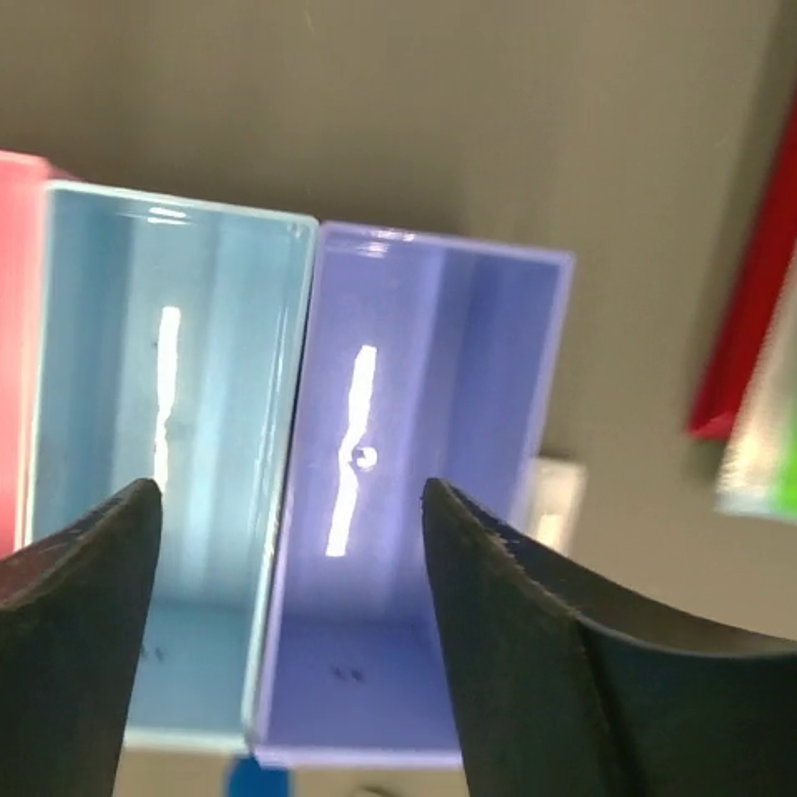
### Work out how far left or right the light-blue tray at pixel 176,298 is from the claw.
45 millimetres to the left

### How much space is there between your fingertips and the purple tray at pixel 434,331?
127 millimetres

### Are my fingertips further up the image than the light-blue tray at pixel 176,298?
no

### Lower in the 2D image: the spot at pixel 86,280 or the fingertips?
the fingertips

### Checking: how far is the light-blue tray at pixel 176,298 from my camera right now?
245 millimetres

